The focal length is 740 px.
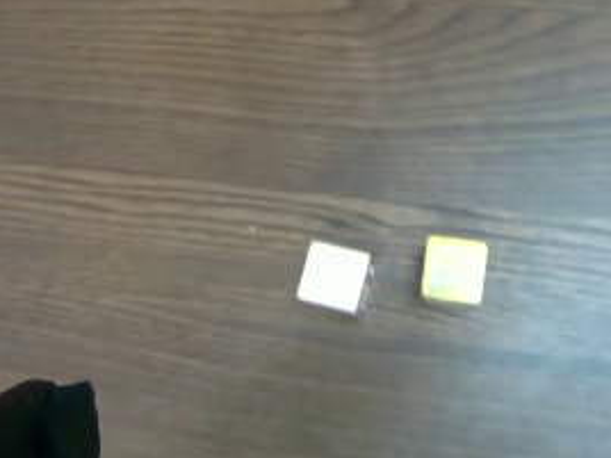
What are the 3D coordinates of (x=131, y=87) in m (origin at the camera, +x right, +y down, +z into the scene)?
(-0.099, -0.083, 0.447)

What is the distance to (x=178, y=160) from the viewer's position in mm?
432

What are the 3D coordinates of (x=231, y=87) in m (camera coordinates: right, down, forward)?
(-0.041, -0.082, 0.434)

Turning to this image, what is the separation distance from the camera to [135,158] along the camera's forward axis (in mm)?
438

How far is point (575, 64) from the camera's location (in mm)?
393

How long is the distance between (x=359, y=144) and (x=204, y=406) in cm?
15.9

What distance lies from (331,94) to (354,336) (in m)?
0.135

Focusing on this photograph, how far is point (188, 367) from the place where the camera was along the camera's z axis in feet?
1.345

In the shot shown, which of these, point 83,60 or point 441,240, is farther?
point 83,60

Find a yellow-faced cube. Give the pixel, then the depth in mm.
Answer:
[454, 272], 358 mm

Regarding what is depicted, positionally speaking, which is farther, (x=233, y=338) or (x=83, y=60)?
(x=83, y=60)

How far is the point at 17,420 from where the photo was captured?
0.311 ft

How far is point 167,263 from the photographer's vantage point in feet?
1.387

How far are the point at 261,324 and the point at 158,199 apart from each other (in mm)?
92

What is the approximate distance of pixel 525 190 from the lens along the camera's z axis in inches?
15.22

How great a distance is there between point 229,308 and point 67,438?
306 millimetres

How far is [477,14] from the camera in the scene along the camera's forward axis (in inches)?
16.16

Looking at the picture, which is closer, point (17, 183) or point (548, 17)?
point (548, 17)

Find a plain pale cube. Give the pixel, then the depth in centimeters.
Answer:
(333,276), 37.1 centimeters
